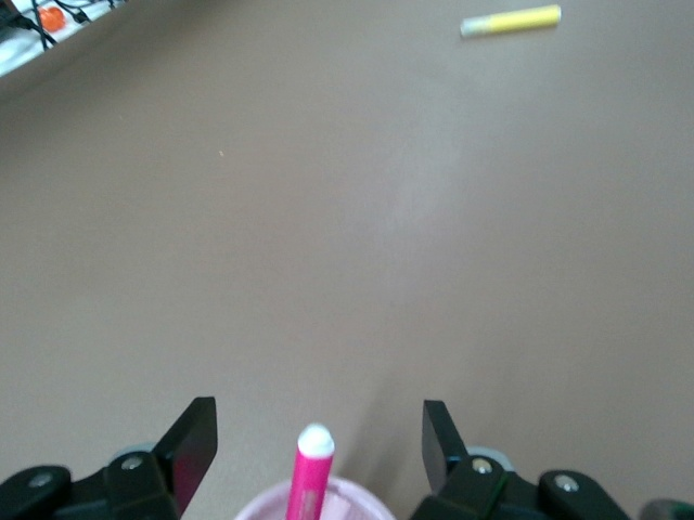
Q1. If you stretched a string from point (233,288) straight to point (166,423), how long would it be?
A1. Straight line: 11.4 centimeters.

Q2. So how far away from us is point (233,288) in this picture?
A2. 35.7 centimeters from the camera.

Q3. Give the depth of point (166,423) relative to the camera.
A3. That's 30.4 centimeters.

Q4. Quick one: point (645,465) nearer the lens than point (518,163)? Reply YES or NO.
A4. YES

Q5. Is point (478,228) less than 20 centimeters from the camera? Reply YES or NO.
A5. NO

